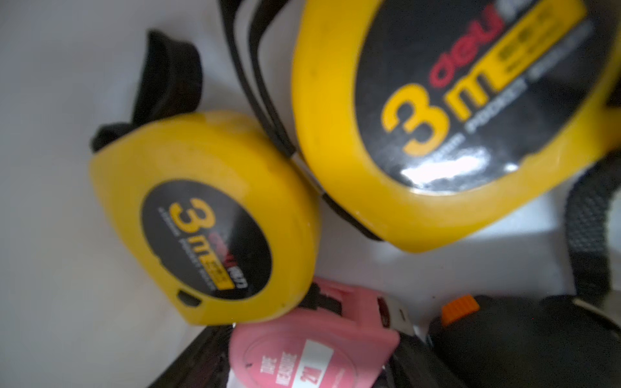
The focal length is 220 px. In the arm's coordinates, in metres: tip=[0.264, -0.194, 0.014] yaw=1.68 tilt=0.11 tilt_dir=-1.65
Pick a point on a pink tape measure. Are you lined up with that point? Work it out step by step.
Pink tape measure: pixel (302, 352)
Spot straight below the gripper: (307, 325)
Error right in the picture ≈ 0.001 m
Error up in the picture ≈ 0.014 m (measured parallel to the ground, though from here the point appears below the landing spot)
Picture right, in the arm's axes = (cos(yaw), sin(yaw)) = (cos(1.68), sin(1.68)) = (-0.109, 0.994)
Picture up, in the arm's axes = (-sin(yaw), cos(yaw)) = (-0.994, -0.109)
Move = error right × picture right + error up × picture up = 0.001 × (-0.109, 0.994) + 0.014 × (-0.994, -0.109) = (-0.014, -0.001) m
Goal = tip + move = (0.264, -0.194) + (-0.014, -0.001) = (0.250, -0.195) m
Distance to move = √((-0.014)² + (-0.001)²) = 0.014 m
Lined up (within 0.02 m)? 0.014 < 0.02, so yes
